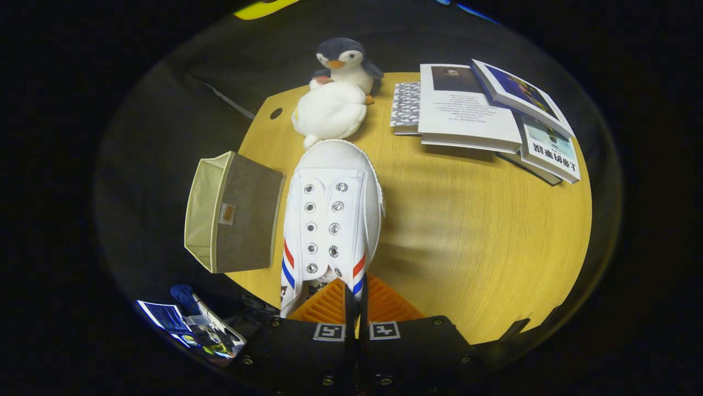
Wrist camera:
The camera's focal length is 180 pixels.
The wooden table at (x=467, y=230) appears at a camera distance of 26.9 cm.
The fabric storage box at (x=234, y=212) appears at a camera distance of 28.8 cm.
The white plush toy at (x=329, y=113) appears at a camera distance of 29.1 cm.
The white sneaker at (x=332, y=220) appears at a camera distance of 12.3 cm.
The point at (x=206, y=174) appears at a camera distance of 34.6 cm.
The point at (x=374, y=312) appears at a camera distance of 8.7 cm.
